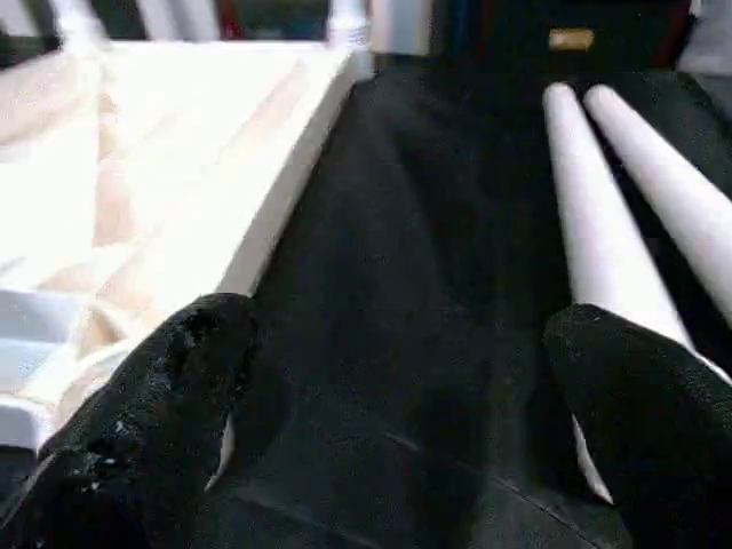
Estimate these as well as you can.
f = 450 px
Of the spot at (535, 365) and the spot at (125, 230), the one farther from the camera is the spot at (125, 230).
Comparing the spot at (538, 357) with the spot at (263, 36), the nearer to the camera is the spot at (538, 357).
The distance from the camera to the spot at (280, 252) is 11.4 inches.
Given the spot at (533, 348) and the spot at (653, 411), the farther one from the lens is the spot at (533, 348).
